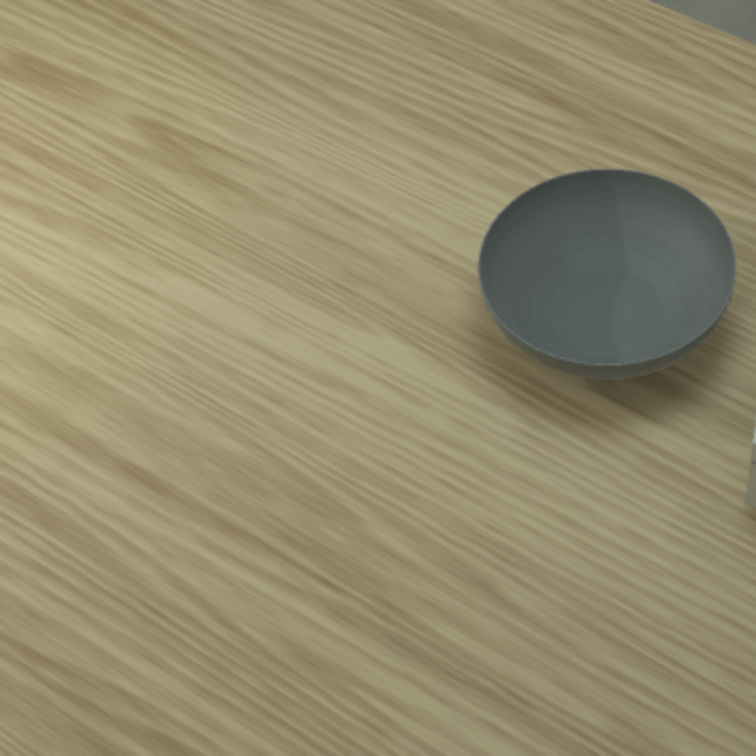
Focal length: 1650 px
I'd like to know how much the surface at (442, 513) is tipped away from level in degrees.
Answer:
0°
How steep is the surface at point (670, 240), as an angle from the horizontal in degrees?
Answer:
42°
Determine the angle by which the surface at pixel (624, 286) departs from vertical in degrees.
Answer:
90°
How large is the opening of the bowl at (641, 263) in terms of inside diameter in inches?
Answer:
7.3 in
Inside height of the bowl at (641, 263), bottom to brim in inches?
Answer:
2.3 in
